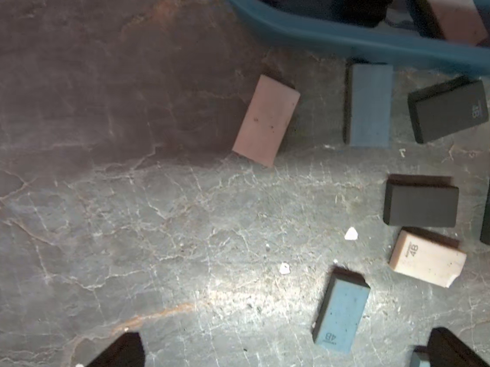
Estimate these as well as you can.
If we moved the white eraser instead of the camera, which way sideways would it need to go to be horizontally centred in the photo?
left
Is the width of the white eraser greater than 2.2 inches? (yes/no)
no
